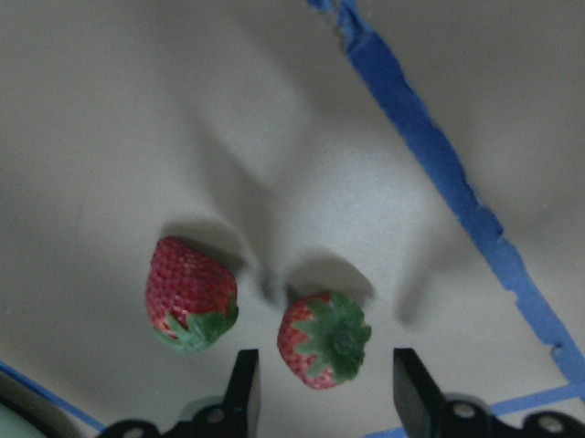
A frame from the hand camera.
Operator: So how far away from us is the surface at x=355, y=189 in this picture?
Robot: 130mm
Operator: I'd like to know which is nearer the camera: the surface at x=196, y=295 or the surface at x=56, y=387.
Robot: the surface at x=196, y=295
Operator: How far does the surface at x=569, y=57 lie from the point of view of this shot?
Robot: 101mm
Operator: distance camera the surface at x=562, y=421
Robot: 102mm
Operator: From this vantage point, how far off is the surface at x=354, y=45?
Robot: 106mm
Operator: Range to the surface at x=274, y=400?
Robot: 204mm
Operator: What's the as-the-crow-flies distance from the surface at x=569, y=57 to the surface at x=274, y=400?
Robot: 179mm
